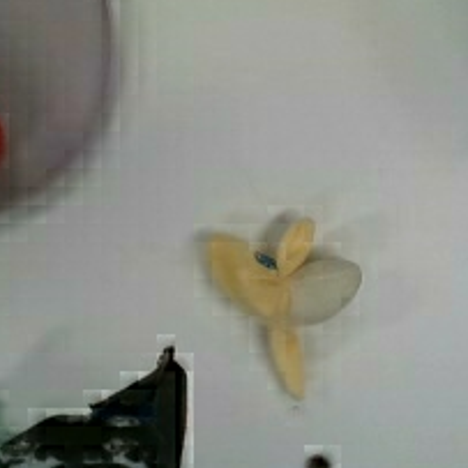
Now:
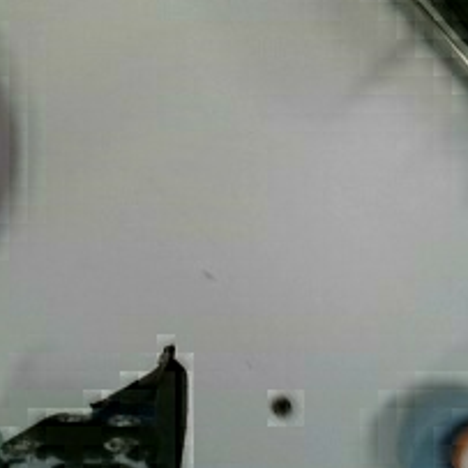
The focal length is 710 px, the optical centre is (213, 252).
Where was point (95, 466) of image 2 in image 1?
on the gripper
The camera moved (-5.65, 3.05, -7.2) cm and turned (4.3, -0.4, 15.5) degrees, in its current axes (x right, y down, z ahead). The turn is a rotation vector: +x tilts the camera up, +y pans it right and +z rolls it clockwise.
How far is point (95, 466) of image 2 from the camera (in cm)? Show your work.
Same point in image 1: it moves with the camera, so can't triangulate
Depth ≈ 10.3 cm
